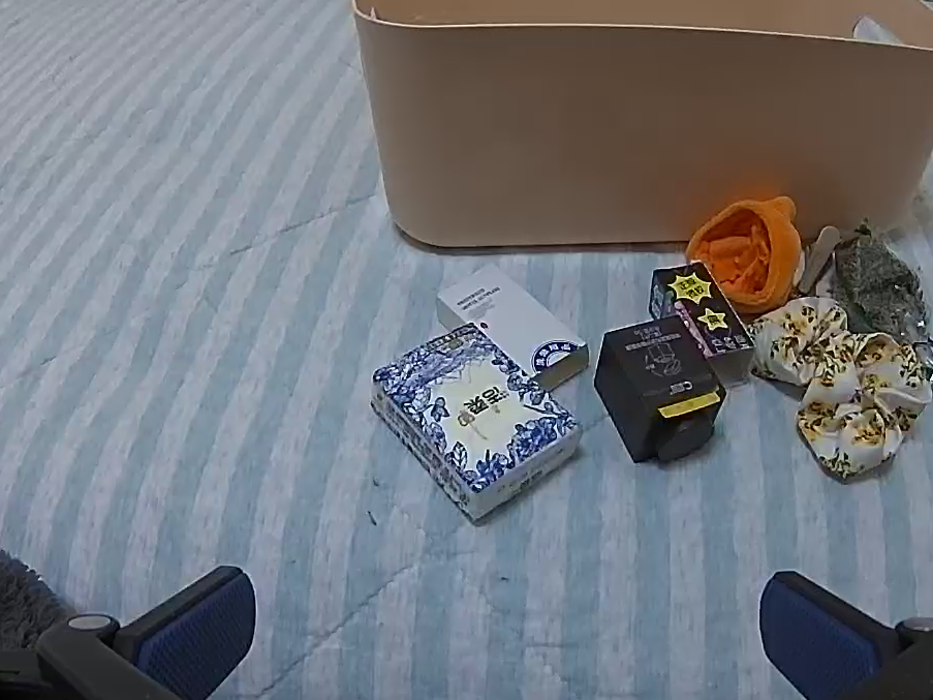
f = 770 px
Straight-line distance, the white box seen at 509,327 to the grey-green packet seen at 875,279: 16.7 centimetres.
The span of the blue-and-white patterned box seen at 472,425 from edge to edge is 6.6 centimetres.
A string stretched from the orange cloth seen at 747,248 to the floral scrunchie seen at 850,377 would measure 8.7 centimetres.
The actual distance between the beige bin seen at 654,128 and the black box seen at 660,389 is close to 11.9 centimetres.
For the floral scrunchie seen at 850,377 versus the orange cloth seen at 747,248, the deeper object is the orange cloth.
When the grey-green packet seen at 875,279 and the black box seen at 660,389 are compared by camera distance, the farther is the grey-green packet.
